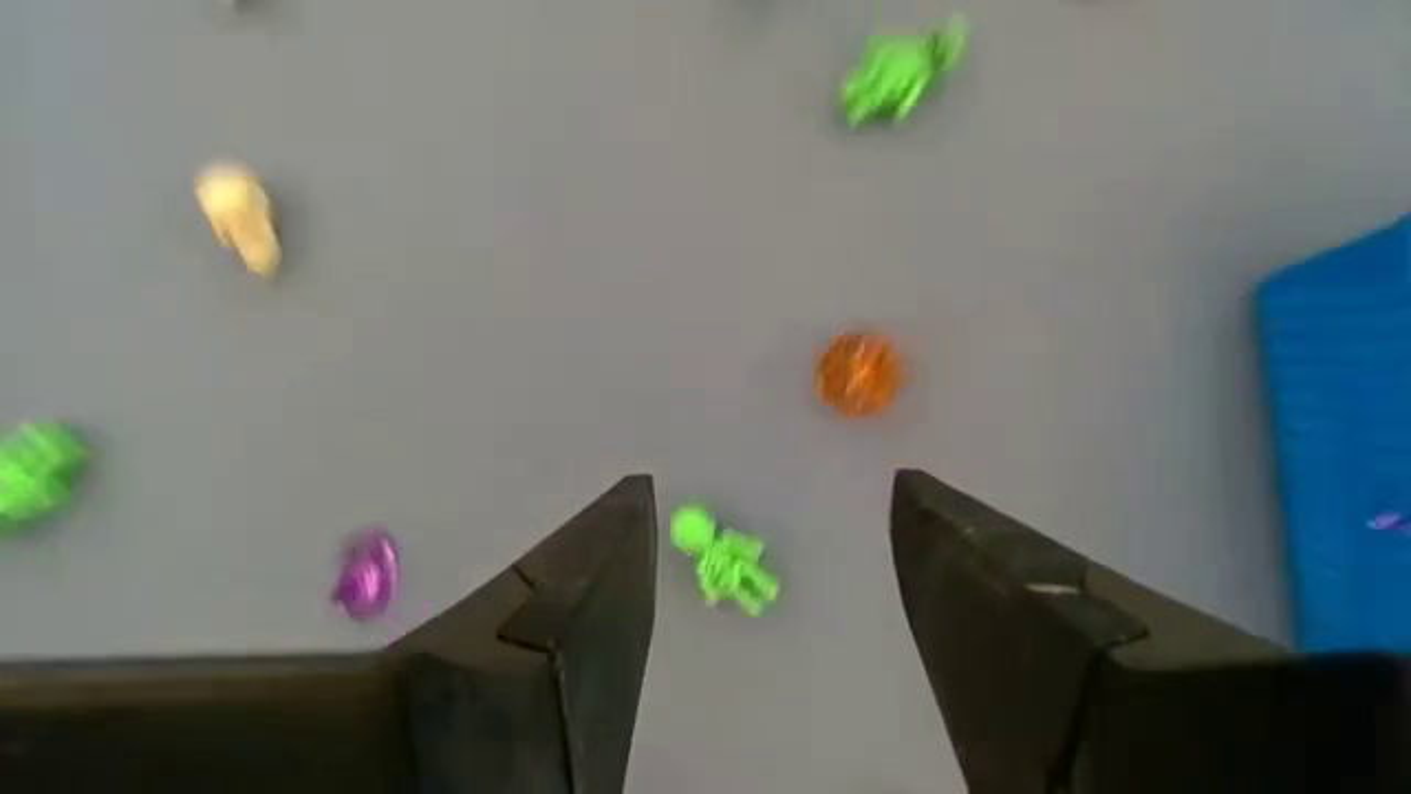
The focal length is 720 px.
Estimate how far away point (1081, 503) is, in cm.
21.2
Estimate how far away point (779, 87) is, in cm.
20.3
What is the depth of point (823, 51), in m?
0.204
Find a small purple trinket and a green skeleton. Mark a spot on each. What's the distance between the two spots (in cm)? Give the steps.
Small purple trinket: at (364, 592), depth ≈ 19.7 cm
Green skeleton: at (728, 552), depth ≈ 20.0 cm
Gap across the image ≈ 10.2 cm
Depth gap = 20.0 − 19.7 = 0.3 cm
Straight-line distance = √(gap across the image² + depth gap²) = √(10.2² + 0.3²) = 10.2 cm
